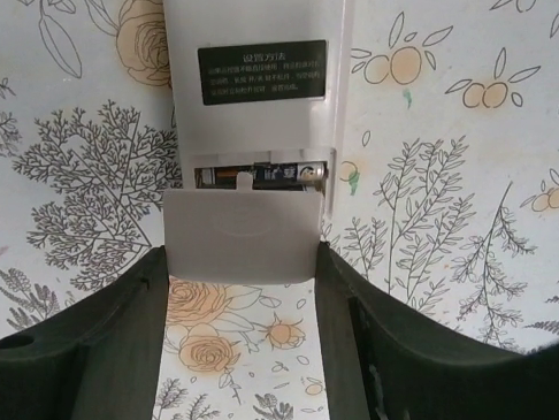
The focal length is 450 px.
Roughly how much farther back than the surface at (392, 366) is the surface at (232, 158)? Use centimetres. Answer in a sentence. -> Behind the surface at (392, 366), at a greater camera distance, sits the surface at (232, 158), by 8.0 cm.
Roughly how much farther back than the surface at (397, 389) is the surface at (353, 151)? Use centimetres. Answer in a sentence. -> Behind the surface at (397, 389), at a greater camera distance, sits the surface at (353, 151), by 10.4 cm.
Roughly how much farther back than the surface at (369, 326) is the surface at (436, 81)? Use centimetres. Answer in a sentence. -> Behind the surface at (369, 326), at a greater camera distance, sits the surface at (436, 81), by 7.4 cm.
